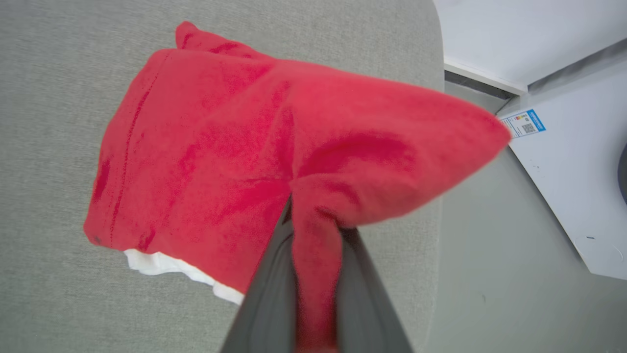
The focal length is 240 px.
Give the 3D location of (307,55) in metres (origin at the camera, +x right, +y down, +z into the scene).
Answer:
(-0.005, -0.111, 0.225)

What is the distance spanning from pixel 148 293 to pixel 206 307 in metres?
0.04

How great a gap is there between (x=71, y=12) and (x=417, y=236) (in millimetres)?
352

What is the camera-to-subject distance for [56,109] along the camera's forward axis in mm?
165

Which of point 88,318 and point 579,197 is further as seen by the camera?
point 579,197

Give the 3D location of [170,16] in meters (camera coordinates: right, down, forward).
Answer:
(-0.119, -0.131, 0.196)

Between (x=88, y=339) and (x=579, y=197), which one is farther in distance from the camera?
(x=579, y=197)

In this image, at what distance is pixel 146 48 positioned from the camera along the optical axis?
0.613 feet

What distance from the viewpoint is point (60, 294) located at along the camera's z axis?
0.16 m

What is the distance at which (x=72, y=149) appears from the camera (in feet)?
0.54

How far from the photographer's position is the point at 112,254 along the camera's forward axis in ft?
0.55

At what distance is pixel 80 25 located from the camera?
0.18m

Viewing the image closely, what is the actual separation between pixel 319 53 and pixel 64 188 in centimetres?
23.1

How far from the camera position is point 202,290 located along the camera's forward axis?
18.2 centimetres

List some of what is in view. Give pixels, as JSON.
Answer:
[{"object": "blue label", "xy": [524, 123]}, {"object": "garment", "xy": [205, 157]}]

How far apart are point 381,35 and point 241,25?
5.70 inches

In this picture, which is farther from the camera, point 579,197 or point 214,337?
point 579,197

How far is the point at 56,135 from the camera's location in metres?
0.16
